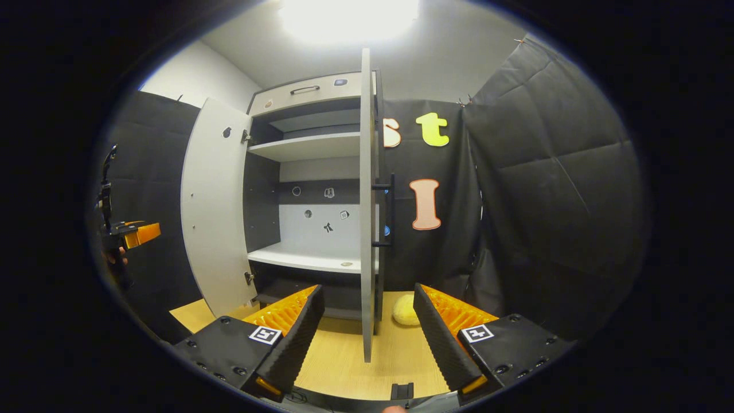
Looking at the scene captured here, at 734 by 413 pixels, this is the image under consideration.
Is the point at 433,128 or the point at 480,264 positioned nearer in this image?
the point at 480,264

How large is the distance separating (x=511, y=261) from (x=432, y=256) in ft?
1.59

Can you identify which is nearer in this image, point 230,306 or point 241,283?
point 230,306

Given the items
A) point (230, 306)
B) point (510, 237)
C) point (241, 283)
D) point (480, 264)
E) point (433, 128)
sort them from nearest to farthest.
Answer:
1. point (230, 306)
2. point (241, 283)
3. point (510, 237)
4. point (480, 264)
5. point (433, 128)

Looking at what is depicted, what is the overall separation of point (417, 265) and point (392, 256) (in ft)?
0.54

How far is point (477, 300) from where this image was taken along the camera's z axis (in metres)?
0.77

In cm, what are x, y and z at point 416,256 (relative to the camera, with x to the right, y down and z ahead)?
(28.0, 30.6, 102.2)

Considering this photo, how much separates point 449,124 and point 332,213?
0.98m

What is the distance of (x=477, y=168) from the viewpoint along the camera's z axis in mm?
893

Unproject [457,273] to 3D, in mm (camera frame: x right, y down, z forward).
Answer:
(539, 430, 964)

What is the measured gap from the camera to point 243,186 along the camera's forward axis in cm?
54.5

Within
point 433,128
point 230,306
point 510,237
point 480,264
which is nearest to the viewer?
point 230,306

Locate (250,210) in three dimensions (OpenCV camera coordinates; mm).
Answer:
(-435, 1, 583)

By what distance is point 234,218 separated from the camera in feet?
1.65

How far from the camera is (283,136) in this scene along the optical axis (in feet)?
2.48

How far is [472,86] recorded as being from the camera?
95.0cm

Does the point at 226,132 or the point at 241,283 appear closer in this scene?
the point at 226,132

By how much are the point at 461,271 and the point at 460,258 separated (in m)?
0.09

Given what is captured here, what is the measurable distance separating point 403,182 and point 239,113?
90.0 centimetres

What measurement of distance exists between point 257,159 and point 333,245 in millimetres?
509

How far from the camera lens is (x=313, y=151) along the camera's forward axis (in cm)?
62.9

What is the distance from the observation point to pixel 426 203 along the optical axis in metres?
1.01

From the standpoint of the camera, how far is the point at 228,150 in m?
0.45
